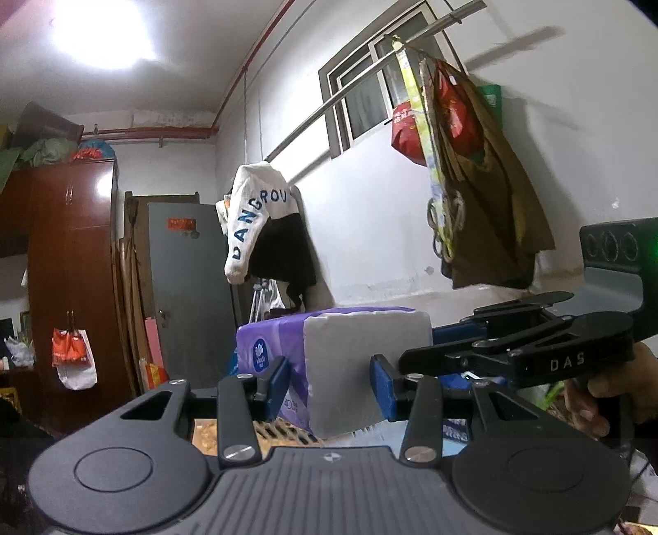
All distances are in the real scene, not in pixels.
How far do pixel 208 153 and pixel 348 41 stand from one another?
7.286 feet

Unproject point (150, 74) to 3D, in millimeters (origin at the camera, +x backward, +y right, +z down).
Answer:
(-1868, -1603, -1955)

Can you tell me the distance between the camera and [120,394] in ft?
6.032

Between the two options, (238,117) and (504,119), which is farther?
(238,117)

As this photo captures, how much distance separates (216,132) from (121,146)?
3.466 feet

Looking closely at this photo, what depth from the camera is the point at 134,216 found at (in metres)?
2.423

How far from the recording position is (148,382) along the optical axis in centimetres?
209.6

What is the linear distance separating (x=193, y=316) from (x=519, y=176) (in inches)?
102.29

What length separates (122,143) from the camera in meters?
2.330

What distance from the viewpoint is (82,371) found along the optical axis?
5.373ft

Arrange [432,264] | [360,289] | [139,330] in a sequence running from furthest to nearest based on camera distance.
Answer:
1. [139,330]
2. [360,289]
3. [432,264]

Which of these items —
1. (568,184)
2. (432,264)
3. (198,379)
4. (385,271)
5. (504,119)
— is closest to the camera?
(568,184)

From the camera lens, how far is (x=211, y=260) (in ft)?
8.768

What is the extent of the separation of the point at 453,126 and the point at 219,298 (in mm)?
2477

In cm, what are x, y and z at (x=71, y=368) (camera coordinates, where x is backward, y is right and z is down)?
(-159.3, -187.5, 55.1)

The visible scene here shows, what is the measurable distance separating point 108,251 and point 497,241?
7.986 feet

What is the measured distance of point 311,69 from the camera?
144.0 centimetres

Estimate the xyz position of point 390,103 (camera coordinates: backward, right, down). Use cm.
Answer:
(-114.5, 26.8, -82.7)

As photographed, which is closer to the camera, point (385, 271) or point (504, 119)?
point (504, 119)

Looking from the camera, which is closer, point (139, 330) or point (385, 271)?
point (385, 271)

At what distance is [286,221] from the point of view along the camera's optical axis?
61.08 inches

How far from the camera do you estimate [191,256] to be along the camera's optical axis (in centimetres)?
256.2

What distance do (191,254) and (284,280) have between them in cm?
152.2
